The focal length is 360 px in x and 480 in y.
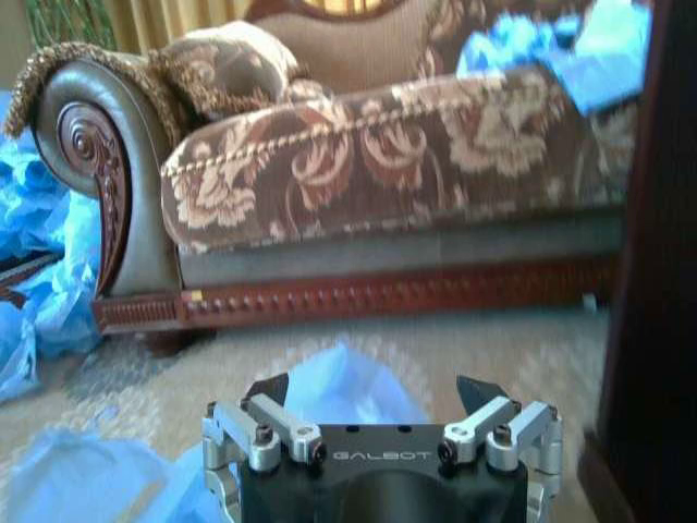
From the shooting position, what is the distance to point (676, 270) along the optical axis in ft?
1.306

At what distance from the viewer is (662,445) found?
42.5 centimetres

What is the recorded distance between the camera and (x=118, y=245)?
2.960 feet

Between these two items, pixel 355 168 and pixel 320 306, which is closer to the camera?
pixel 355 168

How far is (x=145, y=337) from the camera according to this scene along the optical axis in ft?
3.263

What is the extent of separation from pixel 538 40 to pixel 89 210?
1.364 meters

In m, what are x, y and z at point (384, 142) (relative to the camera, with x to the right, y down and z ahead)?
(0.068, -0.194, 0.731)

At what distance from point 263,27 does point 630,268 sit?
1.571m

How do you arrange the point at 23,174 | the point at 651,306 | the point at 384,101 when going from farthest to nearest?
1. the point at 23,174
2. the point at 384,101
3. the point at 651,306

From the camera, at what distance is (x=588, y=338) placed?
0.866 metres

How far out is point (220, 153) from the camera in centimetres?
77.6

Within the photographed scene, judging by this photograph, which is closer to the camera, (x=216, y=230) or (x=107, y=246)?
(x=216, y=230)

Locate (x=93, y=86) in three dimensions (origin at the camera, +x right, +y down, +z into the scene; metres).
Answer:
(-0.593, -0.311, 0.805)

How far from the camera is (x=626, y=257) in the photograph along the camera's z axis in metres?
0.458

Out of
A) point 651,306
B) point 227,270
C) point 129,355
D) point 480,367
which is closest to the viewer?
point 651,306

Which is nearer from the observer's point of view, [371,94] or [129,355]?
[371,94]

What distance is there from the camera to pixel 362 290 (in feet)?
2.914

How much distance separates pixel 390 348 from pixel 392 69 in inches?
38.68

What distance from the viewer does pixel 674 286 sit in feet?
1.321

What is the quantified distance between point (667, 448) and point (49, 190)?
65.98 inches

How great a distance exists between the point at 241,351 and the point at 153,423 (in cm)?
25.9

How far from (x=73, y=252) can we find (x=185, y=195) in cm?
49.5

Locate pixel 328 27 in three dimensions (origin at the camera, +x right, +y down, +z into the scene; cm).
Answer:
(-10.4, -78.5, 154.2)
